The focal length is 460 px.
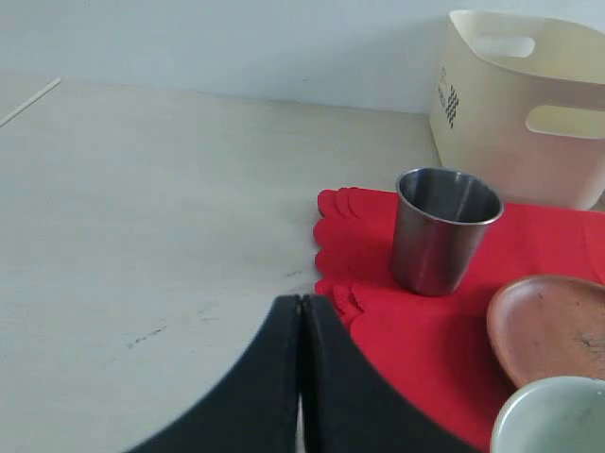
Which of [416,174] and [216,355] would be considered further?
[416,174]

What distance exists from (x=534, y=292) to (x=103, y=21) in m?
0.603

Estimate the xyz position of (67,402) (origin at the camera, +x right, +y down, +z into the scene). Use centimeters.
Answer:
(-13.8, 11.7, 27.9)

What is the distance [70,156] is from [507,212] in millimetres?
458

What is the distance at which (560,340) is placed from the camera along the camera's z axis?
1.091 ft

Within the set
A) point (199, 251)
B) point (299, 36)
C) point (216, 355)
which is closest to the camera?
point (216, 355)

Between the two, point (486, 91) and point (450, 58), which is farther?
point (450, 58)

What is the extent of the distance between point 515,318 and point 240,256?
0.218 metres

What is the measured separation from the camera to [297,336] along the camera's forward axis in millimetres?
94

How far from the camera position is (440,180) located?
0.376 m

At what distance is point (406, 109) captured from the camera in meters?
0.668

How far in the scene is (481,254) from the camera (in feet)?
1.346

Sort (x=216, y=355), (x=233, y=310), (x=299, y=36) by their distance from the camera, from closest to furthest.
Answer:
(x=216, y=355), (x=233, y=310), (x=299, y=36)

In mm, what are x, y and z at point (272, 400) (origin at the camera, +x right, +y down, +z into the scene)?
(-4, 30, 71)

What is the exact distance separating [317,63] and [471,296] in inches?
15.51

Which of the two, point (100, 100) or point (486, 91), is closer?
point (486, 91)

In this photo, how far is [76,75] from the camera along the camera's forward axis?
26.64 inches

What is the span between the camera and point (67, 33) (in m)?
0.640

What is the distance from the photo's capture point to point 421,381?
301 millimetres

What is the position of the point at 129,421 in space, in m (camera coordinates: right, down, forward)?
(-0.099, 0.125, 0.272)

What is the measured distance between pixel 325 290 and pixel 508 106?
23.4cm

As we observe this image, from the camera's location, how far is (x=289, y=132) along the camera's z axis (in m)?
0.596

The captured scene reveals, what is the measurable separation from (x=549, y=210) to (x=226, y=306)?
0.327 m
